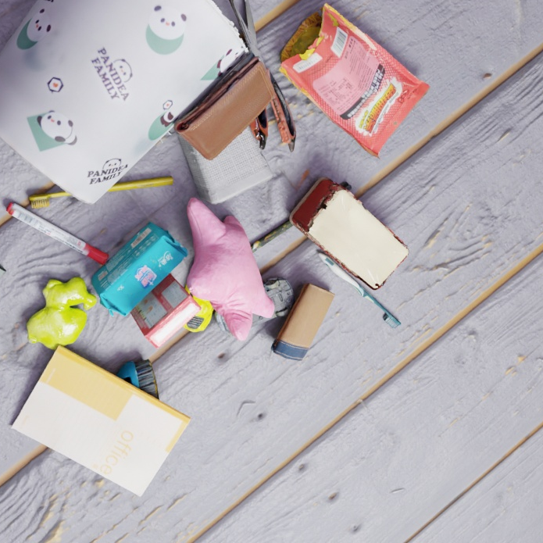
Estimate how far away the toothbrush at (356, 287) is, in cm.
109.4
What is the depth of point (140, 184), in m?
0.940
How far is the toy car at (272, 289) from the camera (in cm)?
103.7
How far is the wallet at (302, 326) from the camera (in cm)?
104.9
